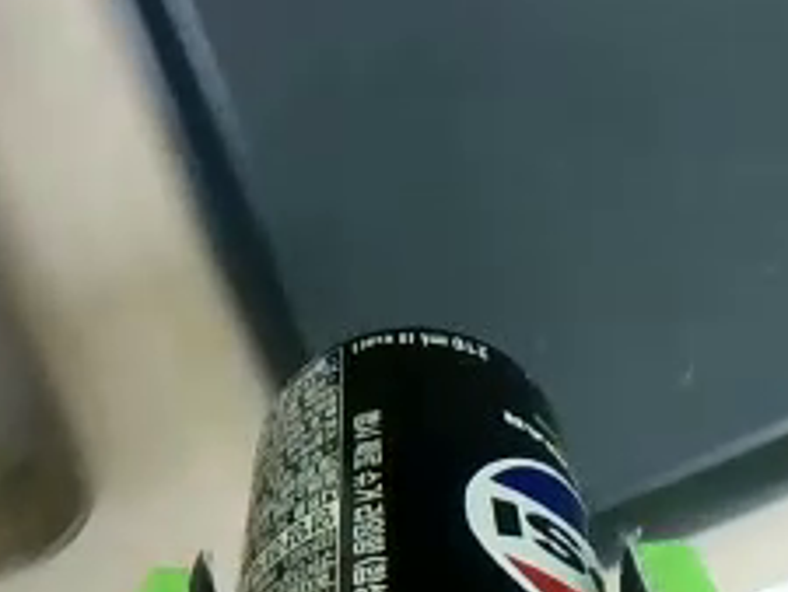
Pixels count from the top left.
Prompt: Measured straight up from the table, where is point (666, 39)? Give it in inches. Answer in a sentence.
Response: Its height is 0.0 in.

